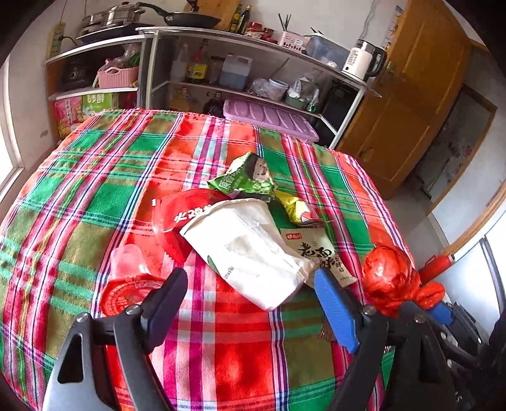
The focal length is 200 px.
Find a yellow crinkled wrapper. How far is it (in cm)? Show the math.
Pixel: (294, 209)
Endpoints: (287, 215), (304, 201)
Apparent span = sqrt((304 - 287)^2 + (215 - 201)^2) = 22 px
Physical span ≈ 2.1 cm
Depth = focal length * physical span / apparent span = 200 * 2.1 / 22 = 19.1 cm
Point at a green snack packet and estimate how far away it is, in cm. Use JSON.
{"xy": [247, 180], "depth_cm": 18.6}
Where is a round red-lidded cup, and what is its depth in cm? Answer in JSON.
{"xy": [123, 294], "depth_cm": 8.2}
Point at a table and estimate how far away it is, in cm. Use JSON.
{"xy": [95, 196], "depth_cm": 15.1}
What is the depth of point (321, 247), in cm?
18.5
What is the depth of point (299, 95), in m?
0.955
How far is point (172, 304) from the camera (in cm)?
8.5
